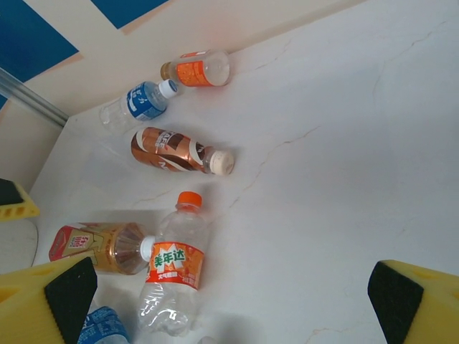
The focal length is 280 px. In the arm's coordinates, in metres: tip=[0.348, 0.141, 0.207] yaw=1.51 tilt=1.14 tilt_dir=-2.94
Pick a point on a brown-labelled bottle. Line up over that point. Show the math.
Brown-labelled bottle: at (166, 150)
Spot straight below the gripper: (344, 327)
Error right in the image ≈ -0.179 m
Error up in the image ≈ 0.221 m
Image right, in the arm's axes = (cos(yaw), sin(yaw)) = (cos(1.51), sin(1.51)) = (0.061, 0.998)
Image up, in the arm's axes = (-sin(yaw), cos(yaw)) = (-0.998, 0.061)
Move = error right · image right + error up · image up = -0.179 · (0.061, 0.998) + 0.221 · (-0.998, 0.061) = (-0.231, -0.165) m
Goal = tip + move = (0.348, 0.141) + (-0.231, -0.165) = (0.117, -0.024) m
Distance to move = √((-0.231)² + (-0.165)²) = 0.284 m
Lined up to begin with (within 0.02 m)? 0.284 ≥ 0.02, so no
